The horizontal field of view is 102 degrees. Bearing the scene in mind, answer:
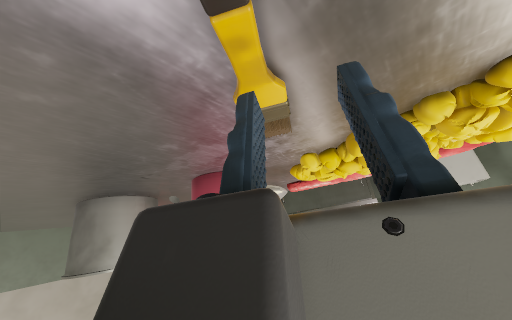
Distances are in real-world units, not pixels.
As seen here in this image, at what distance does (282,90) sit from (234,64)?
49 mm

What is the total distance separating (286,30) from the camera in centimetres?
13.0

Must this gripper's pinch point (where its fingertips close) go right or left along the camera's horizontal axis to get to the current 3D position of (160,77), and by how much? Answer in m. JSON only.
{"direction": "left", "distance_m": 0.072}

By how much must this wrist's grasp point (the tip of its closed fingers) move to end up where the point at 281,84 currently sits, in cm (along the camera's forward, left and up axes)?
(3.4, -1.7, 2.5)

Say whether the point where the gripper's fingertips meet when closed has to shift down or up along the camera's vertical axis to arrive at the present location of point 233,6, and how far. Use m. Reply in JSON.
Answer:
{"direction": "up", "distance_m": 0.039}

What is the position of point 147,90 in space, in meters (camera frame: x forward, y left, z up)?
(0.161, 0.084, 0.054)

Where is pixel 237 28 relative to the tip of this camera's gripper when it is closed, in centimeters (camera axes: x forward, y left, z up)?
(-2.0, 1.3, 3.5)

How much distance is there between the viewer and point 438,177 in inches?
2.32

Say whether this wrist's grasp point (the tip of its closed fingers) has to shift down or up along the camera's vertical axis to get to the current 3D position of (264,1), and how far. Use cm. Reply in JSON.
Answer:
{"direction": "up", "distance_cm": 4.9}

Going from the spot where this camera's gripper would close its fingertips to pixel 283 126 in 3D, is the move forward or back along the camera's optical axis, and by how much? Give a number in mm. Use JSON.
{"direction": "forward", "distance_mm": 101}

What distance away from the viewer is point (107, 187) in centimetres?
39.0

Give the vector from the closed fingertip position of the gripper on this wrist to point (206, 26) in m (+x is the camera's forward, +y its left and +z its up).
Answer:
(-0.013, 0.031, 0.041)

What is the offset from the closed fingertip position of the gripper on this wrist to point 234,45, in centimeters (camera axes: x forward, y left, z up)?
(-1.0, 1.5, 3.2)

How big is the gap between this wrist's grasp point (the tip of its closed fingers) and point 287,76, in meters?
0.056

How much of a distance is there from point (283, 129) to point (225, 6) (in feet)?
0.505

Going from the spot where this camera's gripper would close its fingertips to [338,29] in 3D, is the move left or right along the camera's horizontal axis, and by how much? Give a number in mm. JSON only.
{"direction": "right", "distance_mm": 50}

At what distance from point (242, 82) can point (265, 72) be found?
0.72 inches

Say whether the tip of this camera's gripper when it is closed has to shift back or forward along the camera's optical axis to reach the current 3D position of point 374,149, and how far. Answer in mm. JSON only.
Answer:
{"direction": "back", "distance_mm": 56}

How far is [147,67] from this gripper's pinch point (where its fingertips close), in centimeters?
8.1

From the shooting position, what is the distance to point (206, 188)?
38.6 cm
